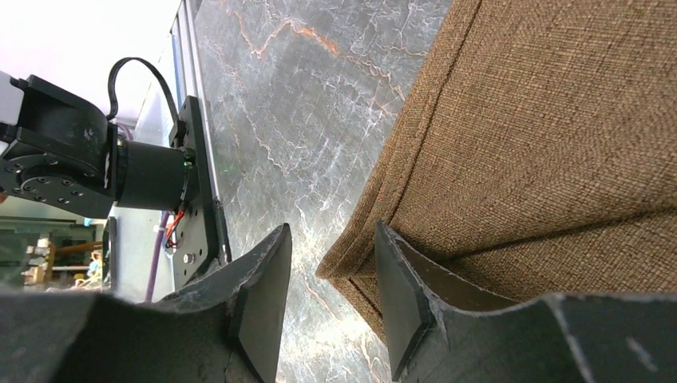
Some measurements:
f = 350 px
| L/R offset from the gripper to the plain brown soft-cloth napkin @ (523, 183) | right by 5.9 cm |
